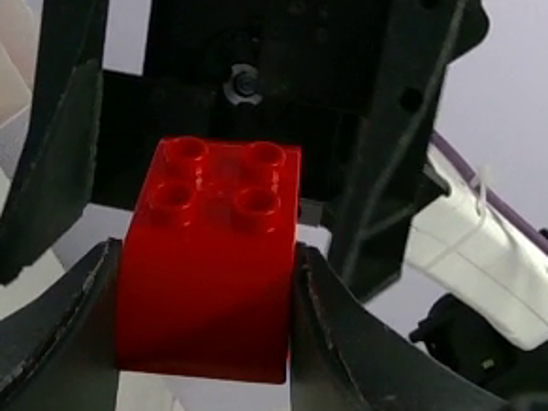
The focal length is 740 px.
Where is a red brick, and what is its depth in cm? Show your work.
Position in the image: (209, 261)
Endpoints: (121, 251), (292, 265)
Apparent size = √((292 − 121)² + (265 − 251)²) = 172 px
Real size ≈ 3.1 cm
Depth = focal length × real size ÷ apparent size = 740 × 3.1 ÷ 172 = 13.3 cm
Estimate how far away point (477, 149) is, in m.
0.81
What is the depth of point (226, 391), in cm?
93.9
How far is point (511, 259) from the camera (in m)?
0.44
